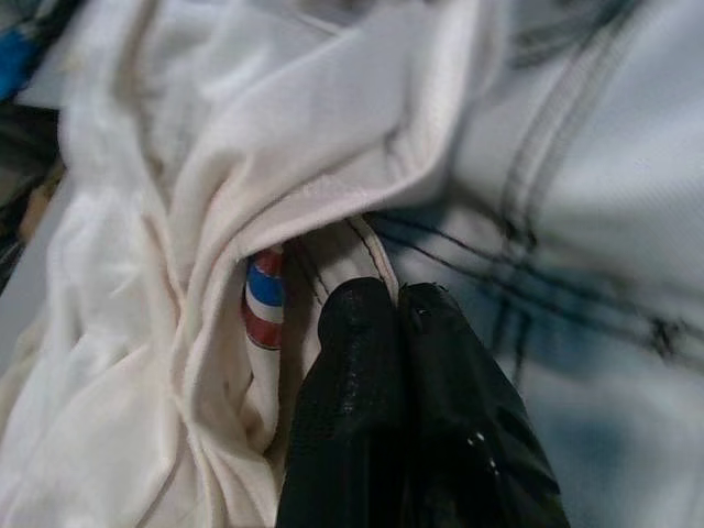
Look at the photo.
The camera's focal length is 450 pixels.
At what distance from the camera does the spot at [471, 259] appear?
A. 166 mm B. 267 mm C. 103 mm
C

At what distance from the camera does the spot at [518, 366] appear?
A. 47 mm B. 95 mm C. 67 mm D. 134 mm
B

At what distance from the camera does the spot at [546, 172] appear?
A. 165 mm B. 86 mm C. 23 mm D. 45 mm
B

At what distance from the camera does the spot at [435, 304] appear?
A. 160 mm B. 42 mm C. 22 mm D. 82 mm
D

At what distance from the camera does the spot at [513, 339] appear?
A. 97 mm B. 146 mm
A

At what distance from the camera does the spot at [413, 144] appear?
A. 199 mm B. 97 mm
B

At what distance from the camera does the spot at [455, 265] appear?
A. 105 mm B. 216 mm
A

